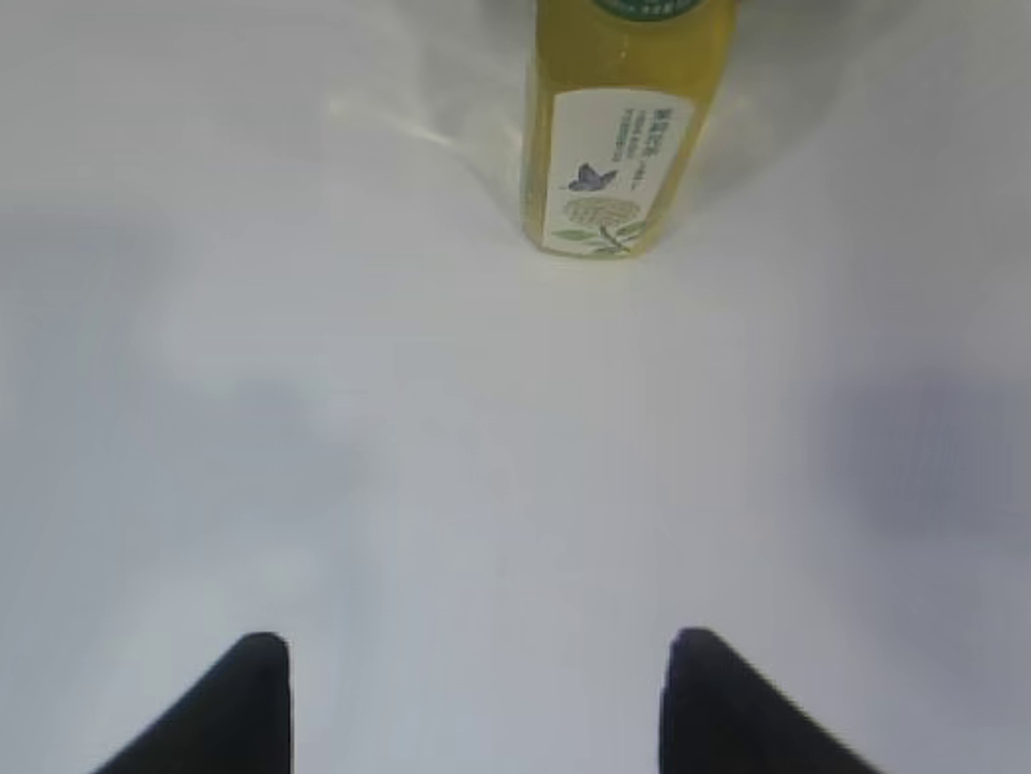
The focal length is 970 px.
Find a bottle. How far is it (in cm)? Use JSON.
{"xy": [625, 70], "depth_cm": 29.1}
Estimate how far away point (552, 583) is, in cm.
38.8
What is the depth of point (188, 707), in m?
0.098
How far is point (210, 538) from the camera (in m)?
0.397
